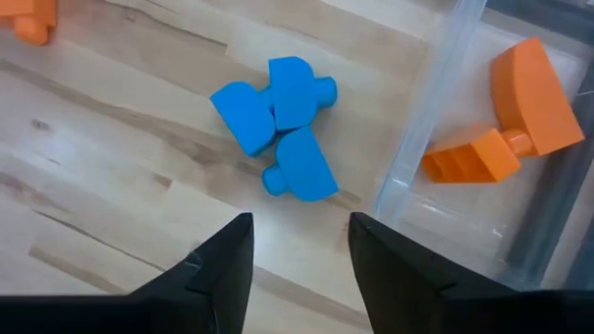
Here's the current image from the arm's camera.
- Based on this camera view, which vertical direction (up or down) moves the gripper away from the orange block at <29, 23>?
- down
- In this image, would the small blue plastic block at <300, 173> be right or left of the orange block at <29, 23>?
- right
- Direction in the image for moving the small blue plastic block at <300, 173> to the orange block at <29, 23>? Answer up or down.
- up
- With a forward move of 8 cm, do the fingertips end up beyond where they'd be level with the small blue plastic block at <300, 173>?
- no
